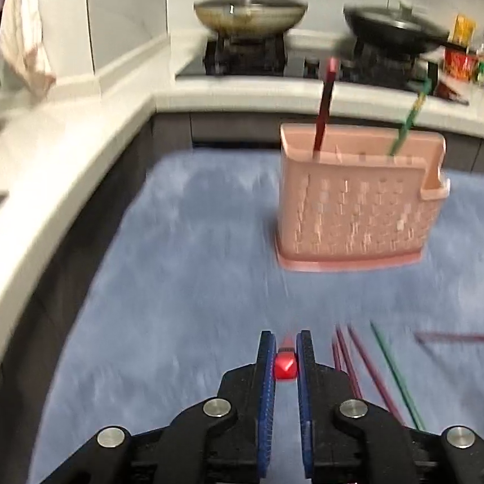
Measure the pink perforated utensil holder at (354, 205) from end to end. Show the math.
Physical size ≈ 16.3 cm
Edges: (361, 268), (366, 126)
Apparent size = √((366 − 361)² + (268 − 126)²) = 142 px
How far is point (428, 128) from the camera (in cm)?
73.0
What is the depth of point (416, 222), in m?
0.371
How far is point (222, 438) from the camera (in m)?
0.071
